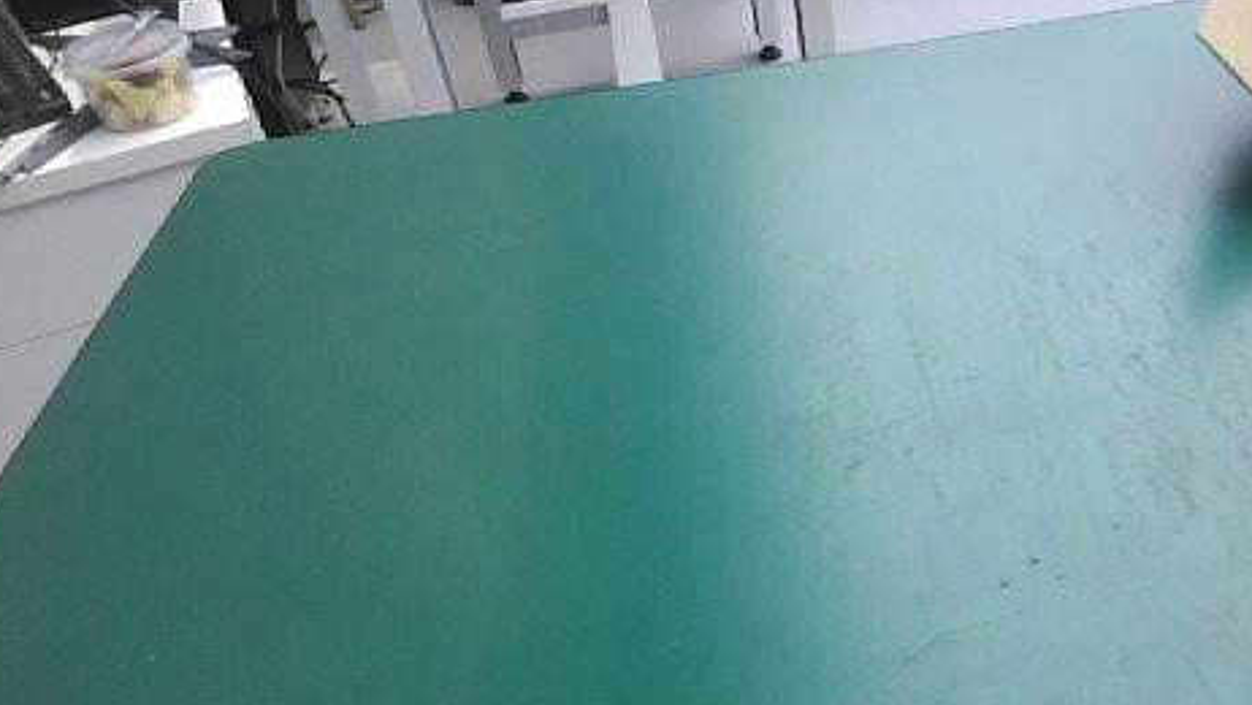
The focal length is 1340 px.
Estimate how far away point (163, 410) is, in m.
0.522
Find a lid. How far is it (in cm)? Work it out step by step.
Location: (126, 44)
Edges: (65, 51), (189, 39)
Size in the image = √((189 − 65)² + (51 − 39)²) = 125 px
Actual size ≈ 11.6 cm
Depth = focal length × actual size / size in the image = 1340 × 11.6 / 125 = 124.4 cm
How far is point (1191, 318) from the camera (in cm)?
48.2
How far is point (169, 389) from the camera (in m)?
0.534
